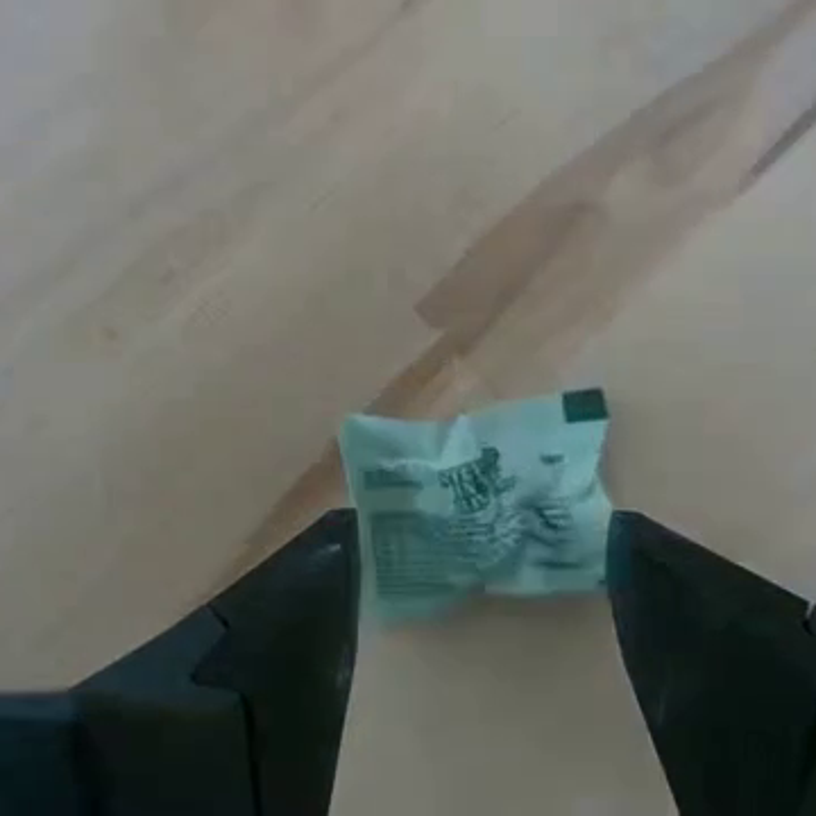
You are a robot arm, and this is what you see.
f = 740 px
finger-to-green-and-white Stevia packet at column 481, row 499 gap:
15 millimetres
